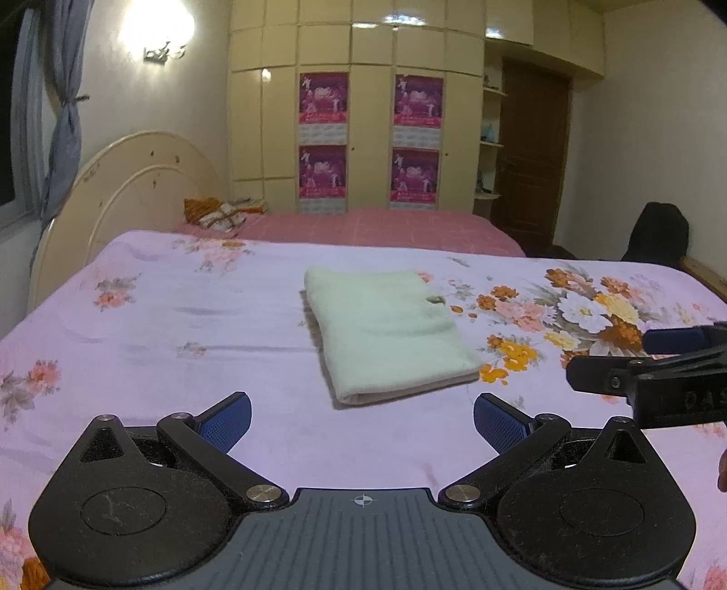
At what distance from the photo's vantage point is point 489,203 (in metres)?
3.148

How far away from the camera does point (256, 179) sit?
2.628m

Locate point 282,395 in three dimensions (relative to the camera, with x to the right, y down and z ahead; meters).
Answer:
(-0.092, 0.094, 0.377)

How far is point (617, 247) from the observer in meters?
2.504

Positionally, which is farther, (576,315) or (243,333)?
(576,315)

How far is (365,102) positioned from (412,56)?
56.8 cm

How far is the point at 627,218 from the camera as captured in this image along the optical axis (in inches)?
90.59

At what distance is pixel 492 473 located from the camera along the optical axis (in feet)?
0.226

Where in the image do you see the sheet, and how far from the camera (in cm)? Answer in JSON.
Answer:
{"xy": [181, 318], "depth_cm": 49.1}

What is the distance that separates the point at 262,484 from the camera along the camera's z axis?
0.066 m

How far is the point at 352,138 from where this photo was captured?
2.480 metres

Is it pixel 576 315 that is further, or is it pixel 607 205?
pixel 607 205

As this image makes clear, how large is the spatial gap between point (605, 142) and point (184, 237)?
3.558m

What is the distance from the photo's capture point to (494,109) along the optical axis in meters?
2.713

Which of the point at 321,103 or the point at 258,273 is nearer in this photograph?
the point at 258,273

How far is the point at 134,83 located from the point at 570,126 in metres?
3.901

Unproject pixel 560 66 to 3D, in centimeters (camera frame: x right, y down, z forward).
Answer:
(189.1, -236.7, 218.6)

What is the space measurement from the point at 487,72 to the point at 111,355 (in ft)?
11.519
